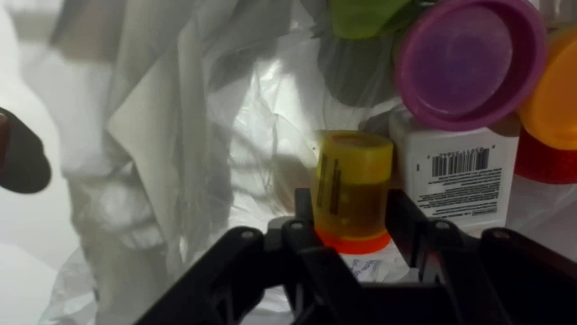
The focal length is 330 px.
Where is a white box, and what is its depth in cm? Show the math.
Location: (455, 187)
Edges: (398, 161), (510, 188)
Apparent span = sqrt((510 - 398)^2 + (188 - 161)^2) = 115 px
True span: about 6.1 cm
Distance = focal length * true span / apparent span = 330 * 6.1 / 115 = 17.5 cm
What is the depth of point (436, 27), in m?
0.12
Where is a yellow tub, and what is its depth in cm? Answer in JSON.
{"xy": [354, 185], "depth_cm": 14.9}
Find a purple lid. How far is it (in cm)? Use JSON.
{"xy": [469, 63], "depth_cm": 12.4}
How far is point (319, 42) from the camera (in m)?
0.17
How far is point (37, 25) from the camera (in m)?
0.17
